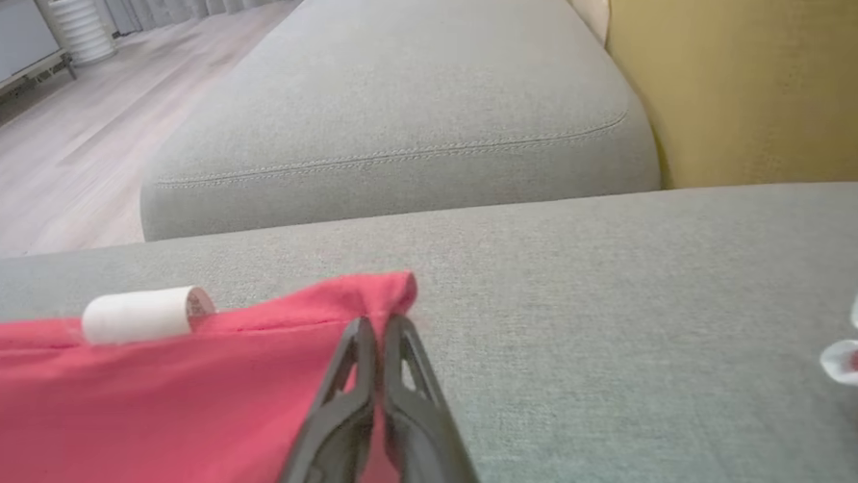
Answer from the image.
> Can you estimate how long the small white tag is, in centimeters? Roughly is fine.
3 cm
